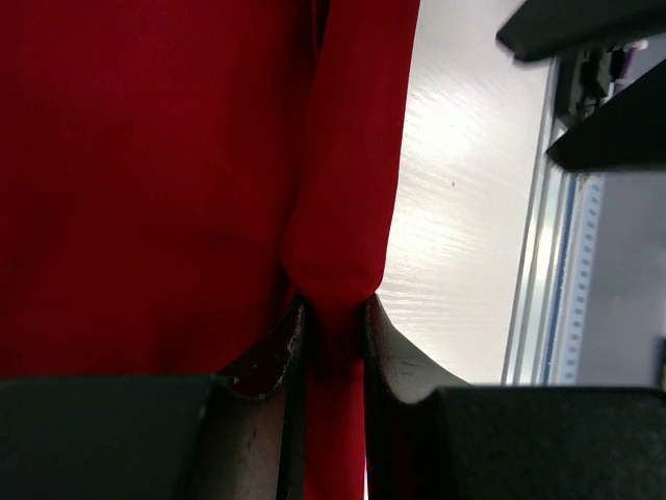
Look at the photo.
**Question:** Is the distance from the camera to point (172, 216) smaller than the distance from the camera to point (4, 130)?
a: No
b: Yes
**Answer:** a

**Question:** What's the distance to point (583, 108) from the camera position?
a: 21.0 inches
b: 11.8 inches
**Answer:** b

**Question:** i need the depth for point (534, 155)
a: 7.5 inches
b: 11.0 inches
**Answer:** b

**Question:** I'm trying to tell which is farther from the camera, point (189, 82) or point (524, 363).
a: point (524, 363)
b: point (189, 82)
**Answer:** a

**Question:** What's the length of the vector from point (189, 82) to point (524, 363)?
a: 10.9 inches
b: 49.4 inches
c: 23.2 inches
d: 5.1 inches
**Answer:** a

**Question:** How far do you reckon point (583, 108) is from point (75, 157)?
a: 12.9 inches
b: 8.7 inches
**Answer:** a

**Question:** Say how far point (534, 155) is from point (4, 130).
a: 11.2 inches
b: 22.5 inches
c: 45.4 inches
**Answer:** a

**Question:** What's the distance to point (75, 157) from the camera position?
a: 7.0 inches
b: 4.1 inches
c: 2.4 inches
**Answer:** b

